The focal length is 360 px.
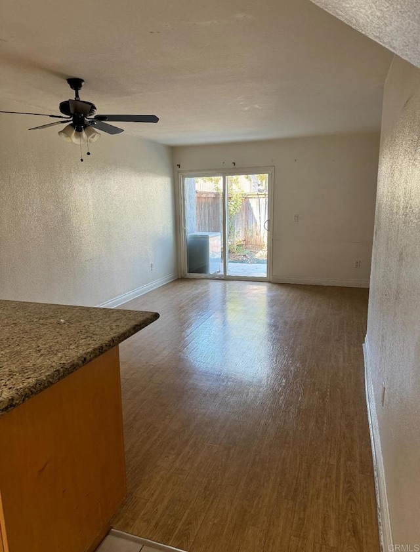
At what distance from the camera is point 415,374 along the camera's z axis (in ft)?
3.72

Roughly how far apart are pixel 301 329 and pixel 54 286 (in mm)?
2762

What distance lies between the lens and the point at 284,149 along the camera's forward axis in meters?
5.91

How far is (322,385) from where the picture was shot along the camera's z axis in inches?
108

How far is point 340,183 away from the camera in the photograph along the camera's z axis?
5.71 meters

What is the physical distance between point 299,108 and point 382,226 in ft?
6.85

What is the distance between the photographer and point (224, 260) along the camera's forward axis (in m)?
6.68

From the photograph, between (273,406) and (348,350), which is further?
(348,350)

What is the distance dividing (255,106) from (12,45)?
2.32 meters

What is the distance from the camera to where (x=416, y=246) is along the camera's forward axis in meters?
1.25

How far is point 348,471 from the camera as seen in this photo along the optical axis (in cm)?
185

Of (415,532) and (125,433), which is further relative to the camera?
(125,433)

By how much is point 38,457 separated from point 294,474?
4.23 ft

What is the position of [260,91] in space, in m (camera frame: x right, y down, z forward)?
(0.46, -1.67, 3.25)

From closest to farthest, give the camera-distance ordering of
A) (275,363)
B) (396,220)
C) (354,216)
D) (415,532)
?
1. (415,532)
2. (396,220)
3. (275,363)
4. (354,216)

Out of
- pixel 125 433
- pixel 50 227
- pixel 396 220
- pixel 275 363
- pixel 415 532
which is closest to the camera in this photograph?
pixel 415 532

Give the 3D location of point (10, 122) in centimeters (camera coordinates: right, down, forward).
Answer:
(-187, -144, 336)

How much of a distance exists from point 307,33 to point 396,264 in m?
1.49

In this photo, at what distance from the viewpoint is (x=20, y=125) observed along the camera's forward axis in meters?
3.46

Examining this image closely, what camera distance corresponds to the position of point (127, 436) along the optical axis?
2.16 m

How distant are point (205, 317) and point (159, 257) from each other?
6.84 ft

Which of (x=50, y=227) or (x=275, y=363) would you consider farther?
(x=50, y=227)

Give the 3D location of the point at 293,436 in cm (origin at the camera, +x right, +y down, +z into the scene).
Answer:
(50, 96, 214)
